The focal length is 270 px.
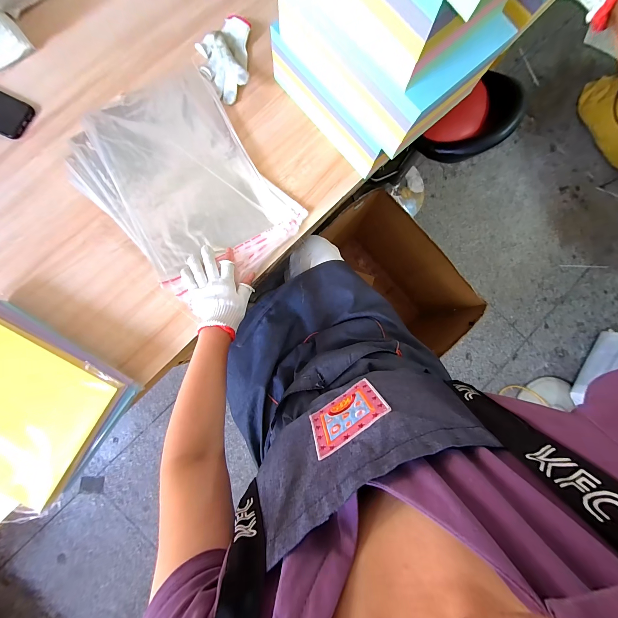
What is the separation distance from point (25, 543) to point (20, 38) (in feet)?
5.803

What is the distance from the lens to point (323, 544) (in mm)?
184

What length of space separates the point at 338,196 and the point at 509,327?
1375mm

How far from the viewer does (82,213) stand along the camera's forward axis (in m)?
0.504

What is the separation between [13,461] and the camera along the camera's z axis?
0.396 m

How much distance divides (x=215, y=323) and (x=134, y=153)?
376mm

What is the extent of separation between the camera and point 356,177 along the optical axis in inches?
22.02

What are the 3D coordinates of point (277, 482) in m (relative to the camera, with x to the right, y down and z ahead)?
(-0.029, 0.158, 0.242)

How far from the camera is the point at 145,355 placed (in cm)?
49.7

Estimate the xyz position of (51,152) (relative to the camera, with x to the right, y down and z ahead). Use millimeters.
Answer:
(-485, -294, 500)

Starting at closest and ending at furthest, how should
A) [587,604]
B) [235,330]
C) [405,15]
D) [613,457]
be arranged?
[587,604]
[613,457]
[405,15]
[235,330]

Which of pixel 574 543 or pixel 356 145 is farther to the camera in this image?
pixel 356 145

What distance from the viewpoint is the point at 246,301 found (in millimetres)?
485

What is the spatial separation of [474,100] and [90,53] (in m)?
1.040

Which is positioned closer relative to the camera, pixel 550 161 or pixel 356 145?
pixel 356 145

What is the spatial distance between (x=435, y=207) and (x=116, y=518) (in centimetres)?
216.9

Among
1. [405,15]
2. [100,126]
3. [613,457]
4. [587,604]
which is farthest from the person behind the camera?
[100,126]

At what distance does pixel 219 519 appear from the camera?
0.917 ft

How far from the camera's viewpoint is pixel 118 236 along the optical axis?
508 millimetres

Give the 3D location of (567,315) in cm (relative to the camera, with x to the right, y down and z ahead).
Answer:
(139.2, 3.4, 142.8)

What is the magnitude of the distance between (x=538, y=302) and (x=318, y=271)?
148.4cm

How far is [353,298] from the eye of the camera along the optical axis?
554 millimetres

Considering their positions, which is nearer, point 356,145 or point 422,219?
point 356,145
